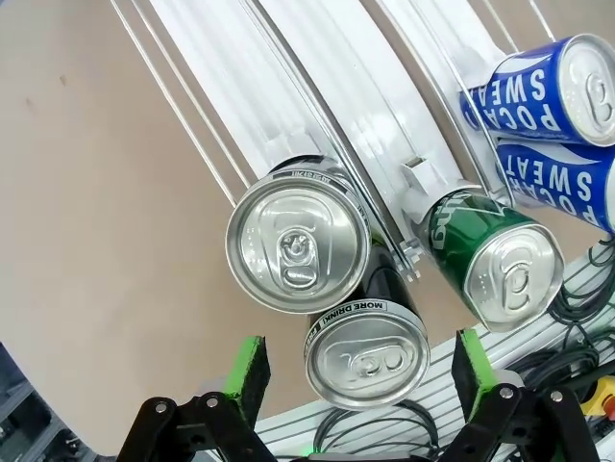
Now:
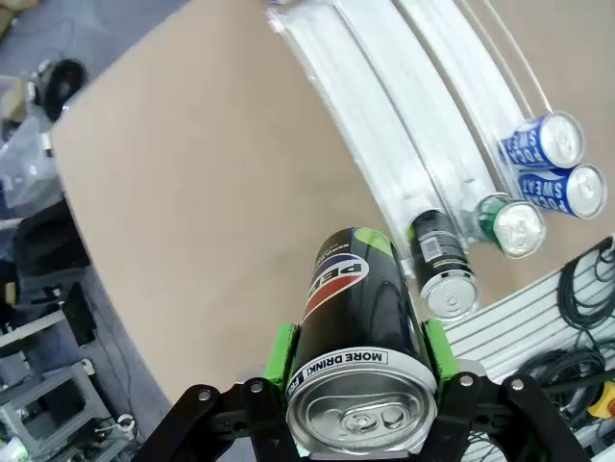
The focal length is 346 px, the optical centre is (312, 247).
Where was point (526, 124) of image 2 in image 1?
[514, 60]
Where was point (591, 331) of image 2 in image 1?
[582, 325]
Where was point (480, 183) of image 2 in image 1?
[435, 166]
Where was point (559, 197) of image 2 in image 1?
[586, 200]
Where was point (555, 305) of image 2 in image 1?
hidden
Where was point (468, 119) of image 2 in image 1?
[408, 59]
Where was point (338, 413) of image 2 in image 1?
moved
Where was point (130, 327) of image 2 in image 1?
[28, 375]
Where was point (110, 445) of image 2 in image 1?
[84, 455]
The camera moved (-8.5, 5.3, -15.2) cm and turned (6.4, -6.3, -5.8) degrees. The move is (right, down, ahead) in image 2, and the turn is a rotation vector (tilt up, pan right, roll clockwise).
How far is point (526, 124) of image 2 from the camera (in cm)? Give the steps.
Match in image 1: (514, 60)
Lens distortion: too large to triangulate
Depth by eye ≈ 29.3 cm
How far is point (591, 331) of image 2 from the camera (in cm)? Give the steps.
Match in image 1: (582, 325)
Lens distortion: too large to triangulate
Depth by eye ≈ 53.3 cm
